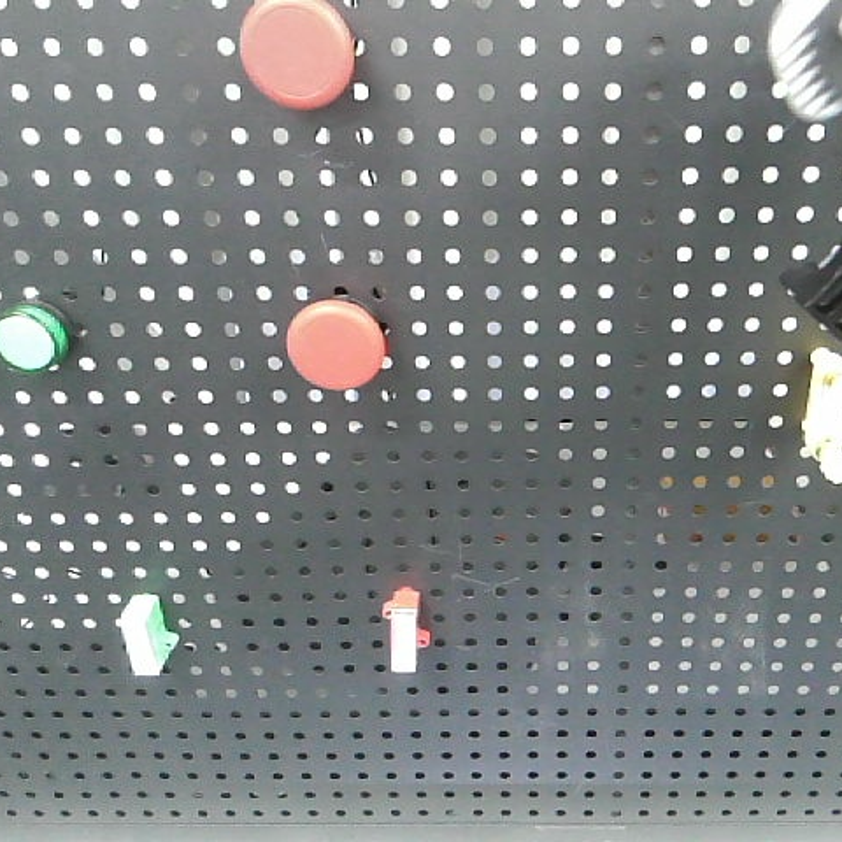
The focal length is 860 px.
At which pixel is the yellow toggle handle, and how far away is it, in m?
(839, 392), 0.344 m
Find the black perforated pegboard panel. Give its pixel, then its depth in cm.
(474, 435), 39.2 cm
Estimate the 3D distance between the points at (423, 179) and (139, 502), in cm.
20.5
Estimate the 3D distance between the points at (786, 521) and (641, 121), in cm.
19.9
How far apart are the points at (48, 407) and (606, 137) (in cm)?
26.8
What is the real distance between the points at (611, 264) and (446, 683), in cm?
23.9
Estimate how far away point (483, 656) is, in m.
0.449
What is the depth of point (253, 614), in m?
0.435
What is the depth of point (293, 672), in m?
0.451
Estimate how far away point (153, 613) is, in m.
0.422
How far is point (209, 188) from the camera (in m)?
0.342
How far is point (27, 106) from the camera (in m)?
0.325
